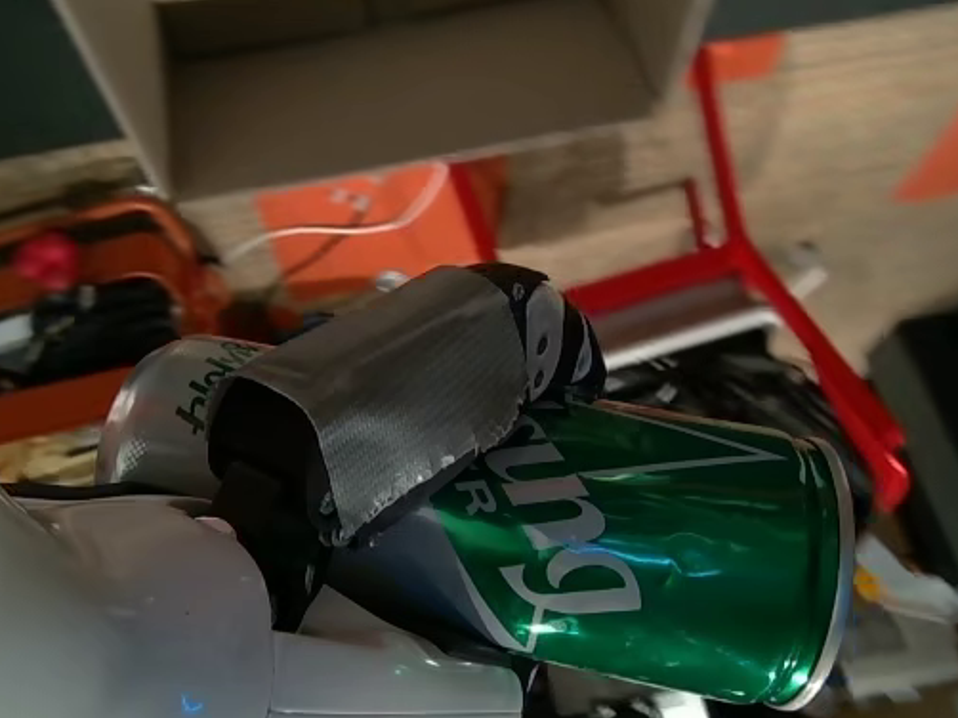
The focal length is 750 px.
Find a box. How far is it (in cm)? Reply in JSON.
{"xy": [292, 67], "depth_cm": 35.2}
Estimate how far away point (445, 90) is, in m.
0.34
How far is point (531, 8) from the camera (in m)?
0.37
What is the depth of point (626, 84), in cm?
34.5
